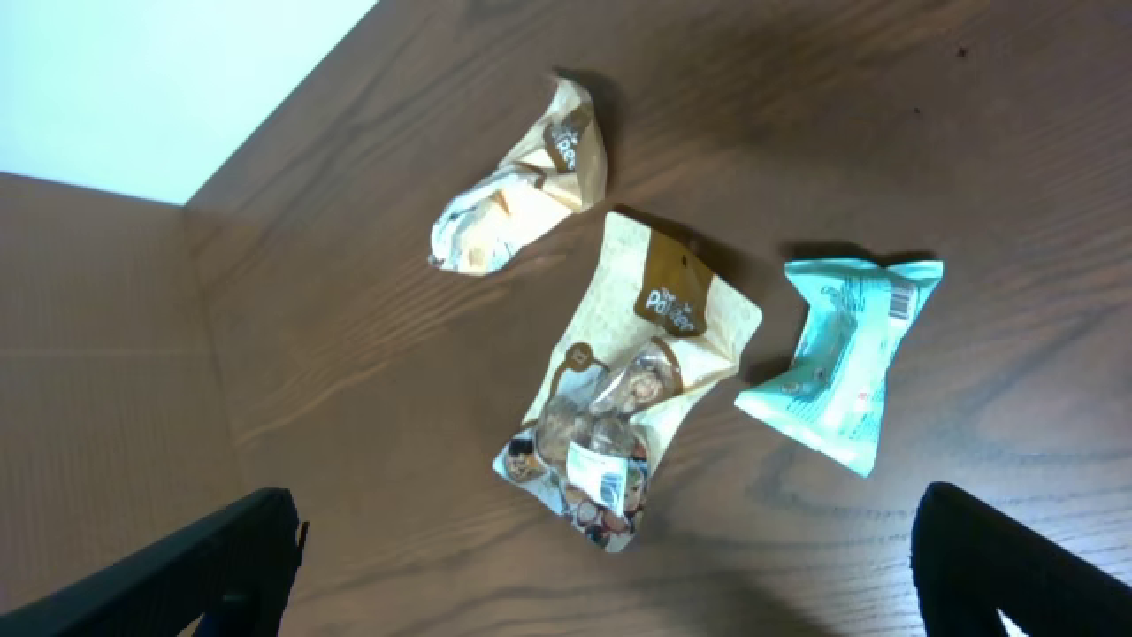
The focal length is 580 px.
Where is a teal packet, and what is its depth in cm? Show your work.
Position in the image: (819, 404)
Opposite edges: (801, 442), (866, 262)
Size in pixels = sqrt((866 - 801)^2 + (442 - 262)^2) = 191 px
Real size ≈ 11.2 cm
Depth = focal length * real size / size in pixels = 580 * 11.2 / 191 = 34.0 cm
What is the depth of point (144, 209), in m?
0.734
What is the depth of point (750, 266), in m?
0.390
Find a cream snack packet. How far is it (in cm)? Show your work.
Position in the image: (662, 326)
Opposite edges: (564, 517), (691, 253)
Size in pixels = sqrt((691 - 564)^2 + (517 - 253)^2) = 293 px
Real size ≈ 20.6 cm
Depth = focal length * real size / size in pixels = 580 * 20.6 / 293 = 40.8 cm
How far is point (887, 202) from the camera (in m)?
0.350
